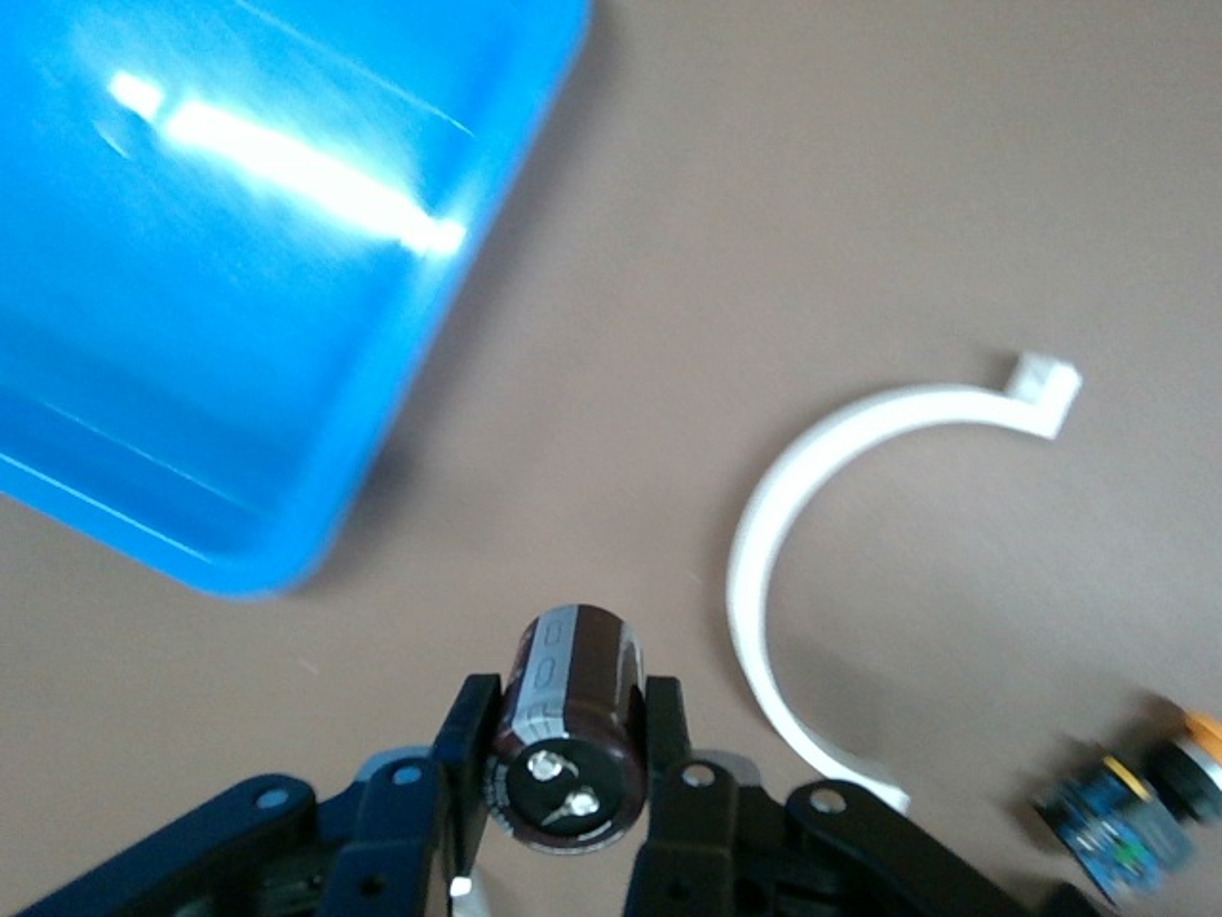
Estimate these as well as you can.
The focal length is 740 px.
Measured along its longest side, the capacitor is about 1.9 inches.
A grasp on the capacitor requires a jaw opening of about 1.0 inches.
